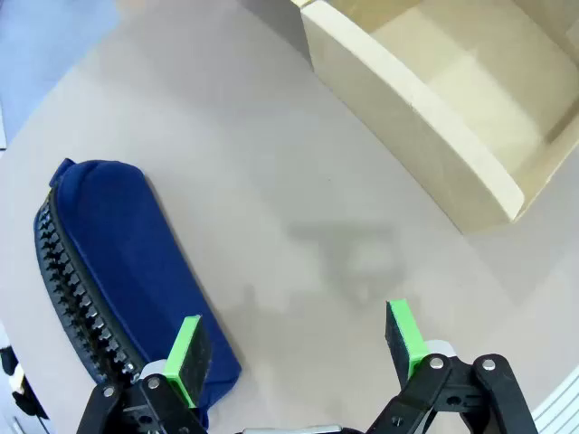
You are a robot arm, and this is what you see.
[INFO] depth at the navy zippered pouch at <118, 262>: 8.1in
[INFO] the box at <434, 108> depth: 6.5in
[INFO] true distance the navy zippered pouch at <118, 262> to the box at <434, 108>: 8.8in
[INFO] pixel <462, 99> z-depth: 9.5in
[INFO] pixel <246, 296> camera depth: 10.0in
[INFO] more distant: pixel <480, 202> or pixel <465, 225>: pixel <465, 225>
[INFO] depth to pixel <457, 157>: 6.6in
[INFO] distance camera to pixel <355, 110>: 9.8in
